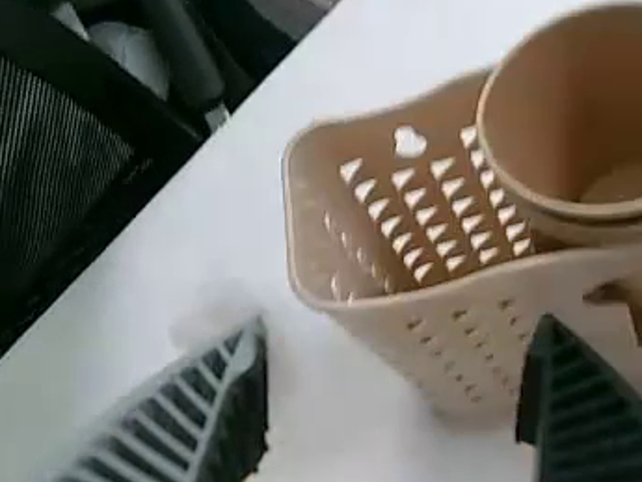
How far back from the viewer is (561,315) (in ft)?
0.93

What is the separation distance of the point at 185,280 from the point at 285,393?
101mm

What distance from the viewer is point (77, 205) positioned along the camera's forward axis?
0.70 m

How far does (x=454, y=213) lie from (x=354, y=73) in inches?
7.46

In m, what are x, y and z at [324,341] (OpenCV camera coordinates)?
(0.002, 0.052, 0.438)

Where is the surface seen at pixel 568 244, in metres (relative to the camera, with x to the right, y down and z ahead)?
(0.074, 0.001, 0.253)

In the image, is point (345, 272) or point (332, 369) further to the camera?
point (332, 369)

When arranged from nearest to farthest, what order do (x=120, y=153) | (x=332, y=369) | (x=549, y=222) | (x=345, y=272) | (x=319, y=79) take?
(x=549, y=222), (x=345, y=272), (x=332, y=369), (x=319, y=79), (x=120, y=153)

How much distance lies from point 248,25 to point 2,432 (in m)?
0.73

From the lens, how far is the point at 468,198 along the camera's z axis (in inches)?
13.48

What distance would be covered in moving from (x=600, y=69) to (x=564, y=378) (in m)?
0.18

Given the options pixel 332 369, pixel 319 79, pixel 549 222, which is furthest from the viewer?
pixel 319 79

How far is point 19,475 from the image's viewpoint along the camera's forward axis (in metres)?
0.48

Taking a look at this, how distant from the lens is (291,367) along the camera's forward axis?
43.8cm

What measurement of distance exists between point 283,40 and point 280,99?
681 mm

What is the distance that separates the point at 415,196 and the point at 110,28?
0.60m

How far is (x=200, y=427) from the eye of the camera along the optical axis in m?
0.11

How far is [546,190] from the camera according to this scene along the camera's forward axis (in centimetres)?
30.0

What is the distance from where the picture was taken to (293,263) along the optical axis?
271 mm

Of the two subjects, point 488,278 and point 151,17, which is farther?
point 151,17

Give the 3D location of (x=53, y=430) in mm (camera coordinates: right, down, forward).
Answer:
(-151, 107, 481)

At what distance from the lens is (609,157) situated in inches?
12.17

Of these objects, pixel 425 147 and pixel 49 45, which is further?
pixel 49 45
